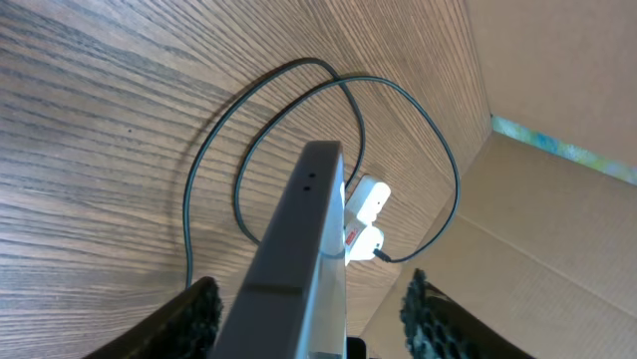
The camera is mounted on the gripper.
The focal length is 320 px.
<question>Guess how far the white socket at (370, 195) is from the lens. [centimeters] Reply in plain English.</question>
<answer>The white socket at (370, 195) lies at roughly 43.1 cm from the camera.</answer>
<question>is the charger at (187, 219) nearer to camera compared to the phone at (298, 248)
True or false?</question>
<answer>False</answer>
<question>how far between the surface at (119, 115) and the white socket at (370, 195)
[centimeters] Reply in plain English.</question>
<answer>Taking depth into account, the surface at (119, 115) and the white socket at (370, 195) are 30.6 cm apart.</answer>
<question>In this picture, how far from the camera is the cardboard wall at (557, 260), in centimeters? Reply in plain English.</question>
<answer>Looking through the camera, the cardboard wall at (557, 260) is about 62.7 cm away.</answer>
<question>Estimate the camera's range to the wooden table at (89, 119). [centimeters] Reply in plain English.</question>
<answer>From the viewpoint of this photo, the wooden table at (89, 119) is 19.3 cm away.</answer>
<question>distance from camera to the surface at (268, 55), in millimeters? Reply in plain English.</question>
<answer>The surface at (268, 55) has a depth from the camera of 258 mm.</answer>
